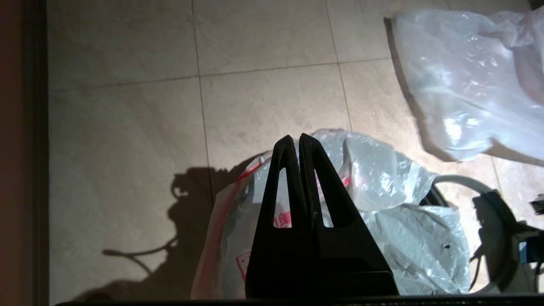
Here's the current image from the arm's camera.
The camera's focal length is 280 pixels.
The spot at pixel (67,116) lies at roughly 56.8 centimeters from the camera.
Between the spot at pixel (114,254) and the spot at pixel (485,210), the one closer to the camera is the spot at pixel (114,254).
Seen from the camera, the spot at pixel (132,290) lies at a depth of 52.3 centimeters.
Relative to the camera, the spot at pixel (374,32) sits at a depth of 66.9 centimeters.
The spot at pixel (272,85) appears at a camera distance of 62.2 centimeters.
